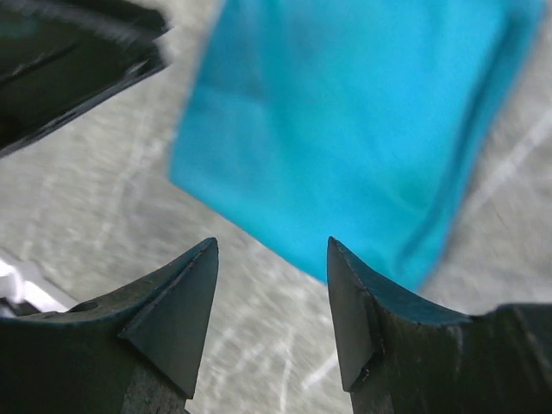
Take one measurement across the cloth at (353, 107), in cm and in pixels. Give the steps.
Actual size ≈ 21.3 cm
Edges: (207, 44), (475, 159)
Size in the image = √((475 − 207)² + (159 − 44)²) = 292 px
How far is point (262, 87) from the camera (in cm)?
25.0
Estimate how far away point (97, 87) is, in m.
0.14
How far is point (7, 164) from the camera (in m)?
0.52
